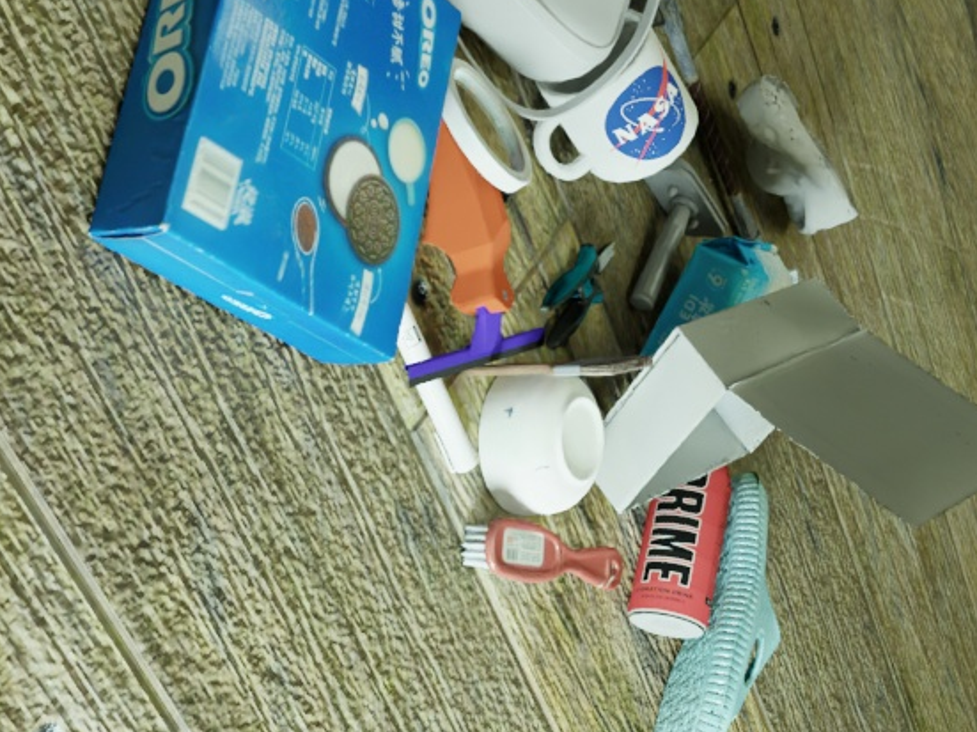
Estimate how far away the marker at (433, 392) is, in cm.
103.3
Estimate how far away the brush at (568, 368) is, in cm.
103.3
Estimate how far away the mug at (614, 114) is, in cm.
118.3
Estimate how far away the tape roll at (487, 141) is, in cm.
103.4
